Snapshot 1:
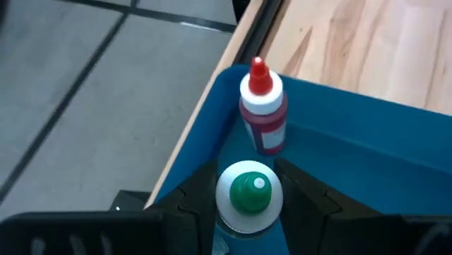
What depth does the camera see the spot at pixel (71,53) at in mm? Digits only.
1705

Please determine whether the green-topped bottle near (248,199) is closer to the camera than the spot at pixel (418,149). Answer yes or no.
yes

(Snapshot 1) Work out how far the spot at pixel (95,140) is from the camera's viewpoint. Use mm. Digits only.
1361

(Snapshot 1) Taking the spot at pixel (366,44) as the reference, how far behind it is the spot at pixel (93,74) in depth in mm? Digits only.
1311

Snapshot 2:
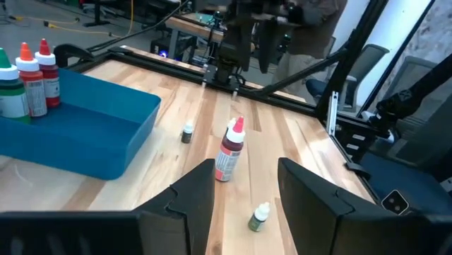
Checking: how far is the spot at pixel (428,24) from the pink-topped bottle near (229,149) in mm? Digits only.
2955

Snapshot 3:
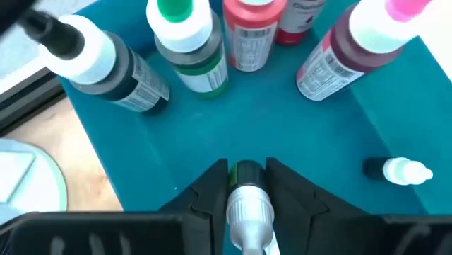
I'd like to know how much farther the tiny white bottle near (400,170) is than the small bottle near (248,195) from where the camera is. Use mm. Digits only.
65

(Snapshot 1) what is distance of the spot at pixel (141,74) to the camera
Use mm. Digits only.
1469

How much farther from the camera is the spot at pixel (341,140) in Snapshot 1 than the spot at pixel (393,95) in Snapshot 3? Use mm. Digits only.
60

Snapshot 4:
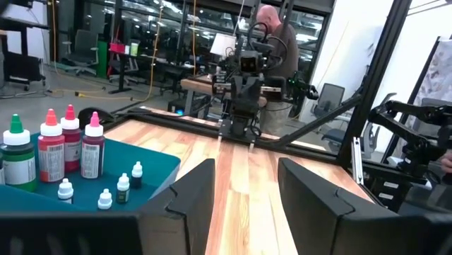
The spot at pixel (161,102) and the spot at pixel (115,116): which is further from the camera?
spot at pixel (161,102)

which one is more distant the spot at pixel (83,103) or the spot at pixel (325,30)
spot at pixel (325,30)

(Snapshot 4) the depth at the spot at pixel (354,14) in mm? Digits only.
3837

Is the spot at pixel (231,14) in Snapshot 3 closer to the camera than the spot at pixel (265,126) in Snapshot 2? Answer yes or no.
yes

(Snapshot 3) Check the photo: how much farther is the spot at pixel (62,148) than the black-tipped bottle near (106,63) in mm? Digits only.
91

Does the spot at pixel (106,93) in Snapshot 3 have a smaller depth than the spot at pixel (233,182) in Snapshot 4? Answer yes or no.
yes

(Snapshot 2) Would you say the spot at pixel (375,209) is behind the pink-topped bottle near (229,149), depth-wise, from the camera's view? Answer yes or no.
no

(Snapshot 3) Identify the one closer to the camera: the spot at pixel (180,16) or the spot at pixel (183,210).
spot at pixel (183,210)

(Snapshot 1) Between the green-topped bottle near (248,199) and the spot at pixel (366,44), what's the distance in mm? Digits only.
259

